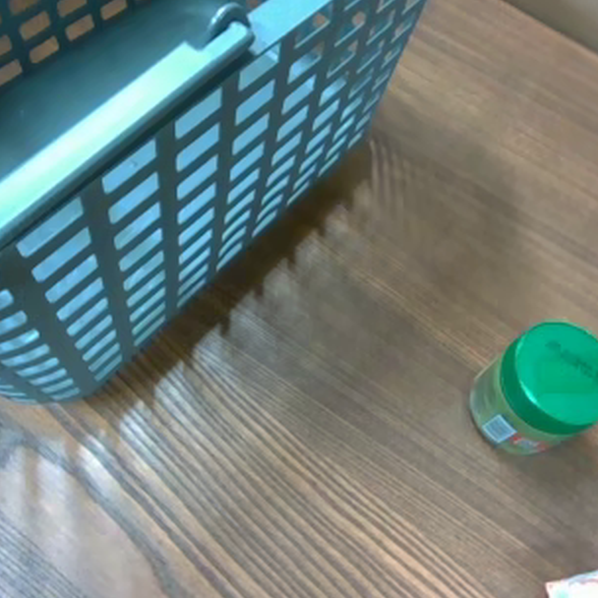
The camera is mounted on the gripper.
- If the gripper is at the image centre, which way, right or left, must it move in the image to reach the jar?
- Right.
- Which side of the image has the jar in it, left or right?
- Right.
